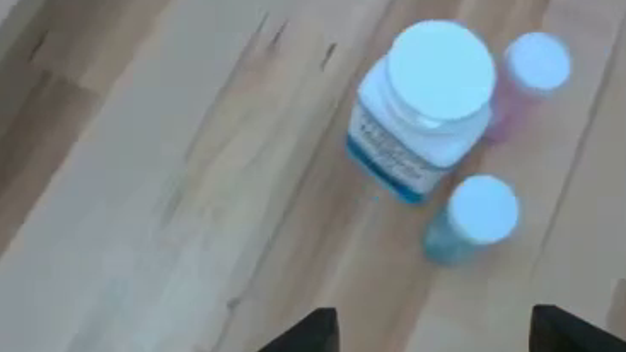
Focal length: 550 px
After a 180-degree roll of the camera about its lens axis, is the pink bottle at pixel (536, 67) pictured to the right or left of the white bottle at pixel (422, 113)?
Answer:
left
If I tell a helper to swap the pink bottle at pixel (536, 67) with the white bottle at pixel (422, 113), in which direction would they carry the pink bottle at pixel (536, 67) across the image, right or left?
Answer:
left
